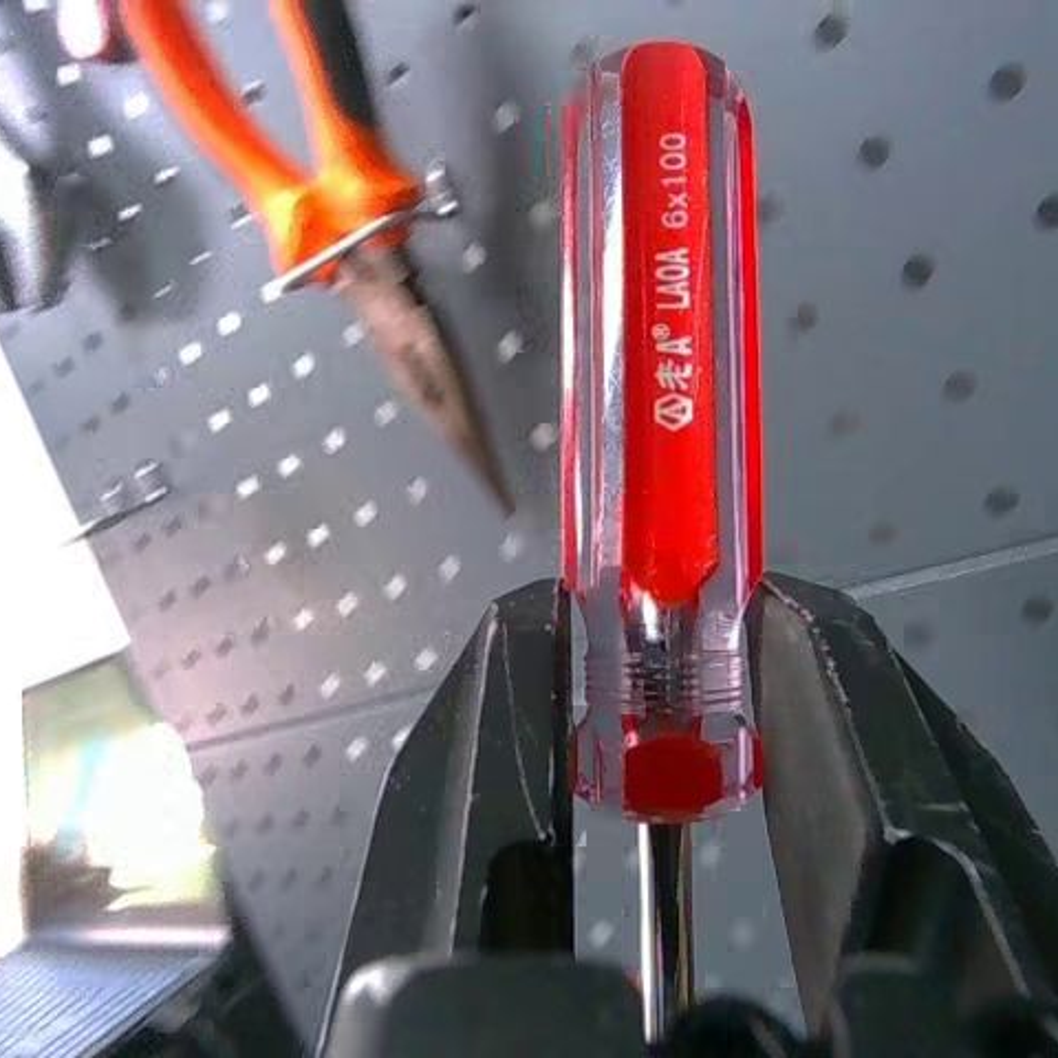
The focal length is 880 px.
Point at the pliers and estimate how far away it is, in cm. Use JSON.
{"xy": [333, 221], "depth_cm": 20.2}
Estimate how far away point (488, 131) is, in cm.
21.6
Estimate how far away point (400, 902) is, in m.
0.06
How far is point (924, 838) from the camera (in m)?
0.06
